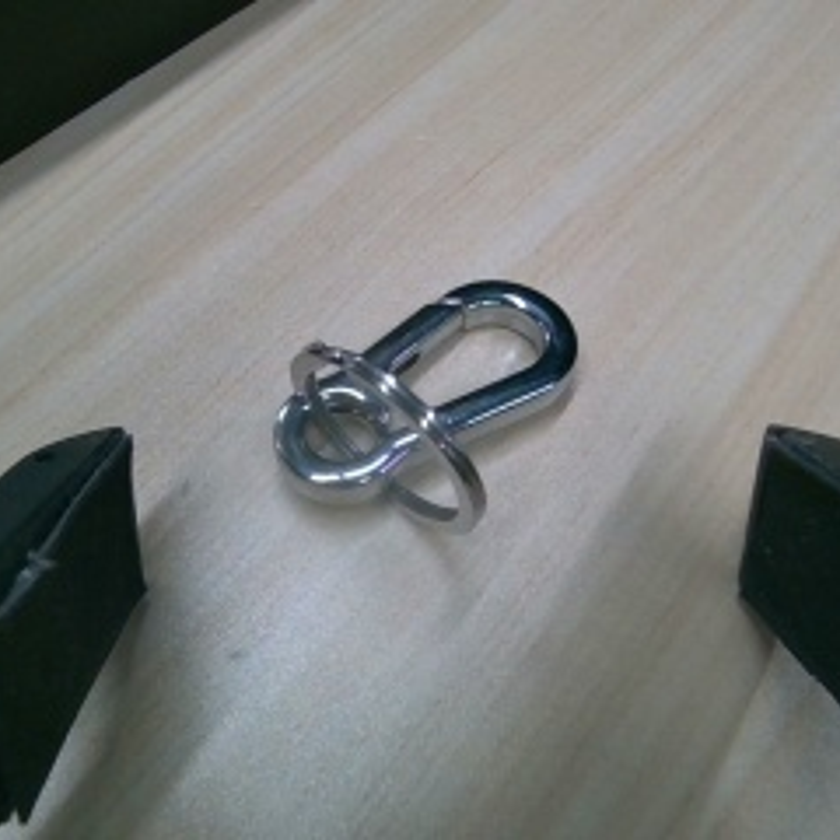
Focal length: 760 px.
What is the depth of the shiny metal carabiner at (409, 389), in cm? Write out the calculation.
Real size ≈ 3.4 cm
Edge pixels: (295, 361), (519, 417)
Size in pixels = √((519 - 295)² + (417 - 361)²) = 231 px
Distance from the camera = focal length · real size / size in pixels = 760 · 3.4 / 231 = 11.2 cm
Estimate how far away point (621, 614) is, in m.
0.10
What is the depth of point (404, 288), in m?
0.12
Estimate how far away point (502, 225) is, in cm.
13.2
